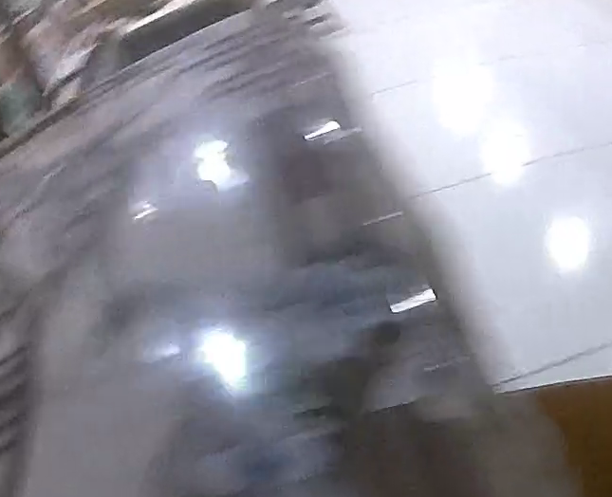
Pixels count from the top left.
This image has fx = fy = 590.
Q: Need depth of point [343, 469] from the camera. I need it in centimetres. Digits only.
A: 22.4
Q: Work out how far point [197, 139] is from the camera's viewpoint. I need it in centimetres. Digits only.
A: 45.7
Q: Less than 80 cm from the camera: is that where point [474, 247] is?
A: Nope
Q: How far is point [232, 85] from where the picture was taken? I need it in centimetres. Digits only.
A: 51.1
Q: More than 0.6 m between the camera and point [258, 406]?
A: Nope
